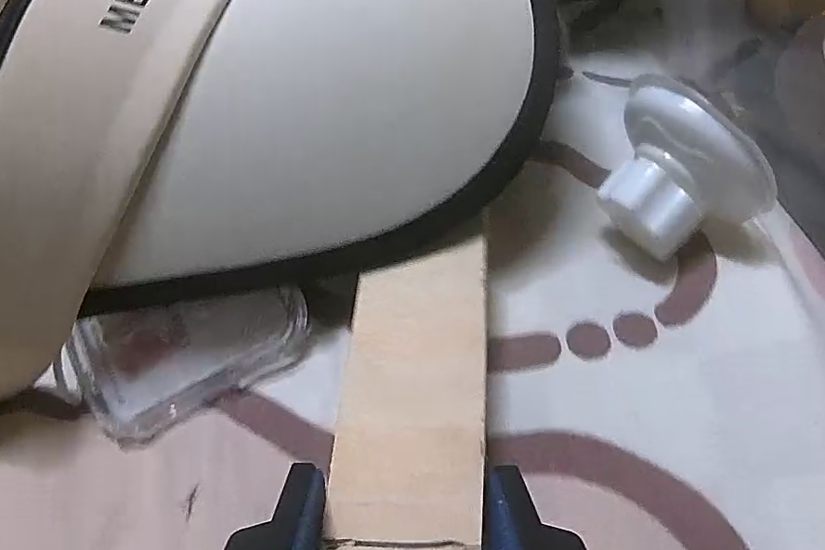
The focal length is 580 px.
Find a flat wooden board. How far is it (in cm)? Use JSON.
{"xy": [415, 434], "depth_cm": 12.2}
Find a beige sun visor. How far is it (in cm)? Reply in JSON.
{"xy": [252, 115], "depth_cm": 13.9}
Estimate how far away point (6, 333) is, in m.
0.13
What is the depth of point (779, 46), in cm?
13.8
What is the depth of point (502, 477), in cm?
11.1
